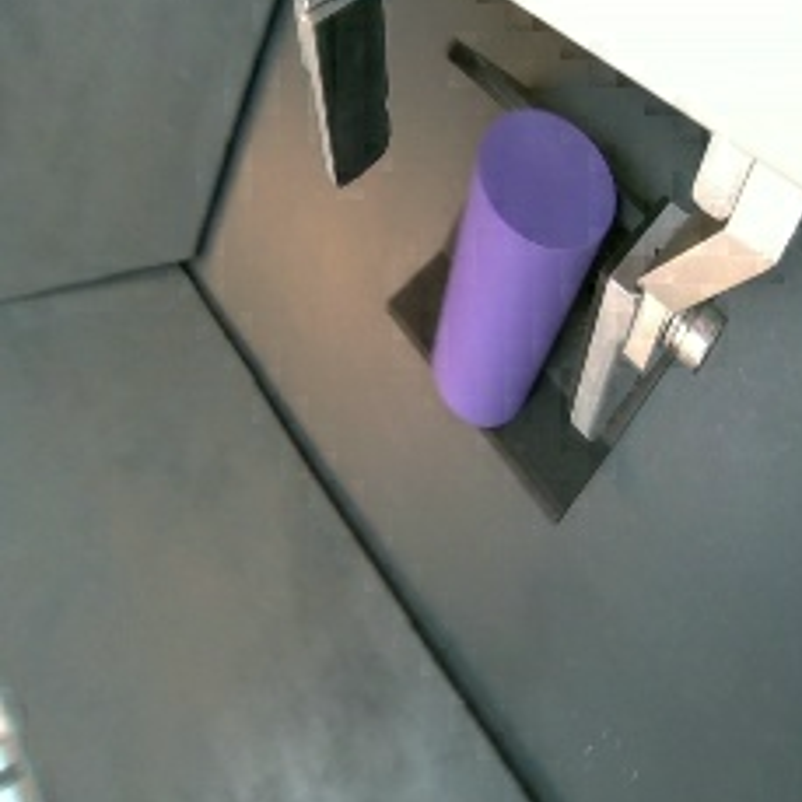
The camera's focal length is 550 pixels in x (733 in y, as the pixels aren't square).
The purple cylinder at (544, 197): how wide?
About 47 mm.
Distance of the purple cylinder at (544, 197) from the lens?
About 184 mm.
